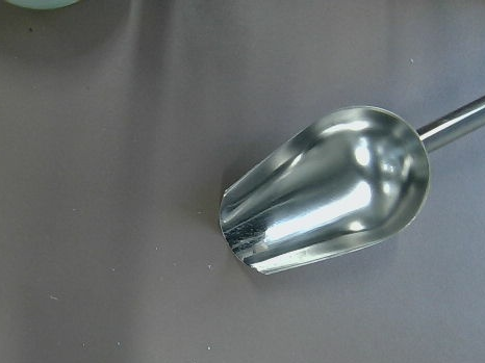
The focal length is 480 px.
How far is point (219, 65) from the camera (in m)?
0.378
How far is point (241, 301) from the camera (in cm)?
37.3
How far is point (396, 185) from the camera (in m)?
0.342
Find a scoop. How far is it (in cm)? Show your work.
Location: (347, 182)
Opposite edges: (331, 112), (406, 225)
Apparent size = √((406 − 331)² + (225 − 112)²) = 136 px
Real size ≈ 9.6 cm
Depth = focal length × real size ÷ apparent size = 480 × 9.6 ÷ 136 = 33.9 cm
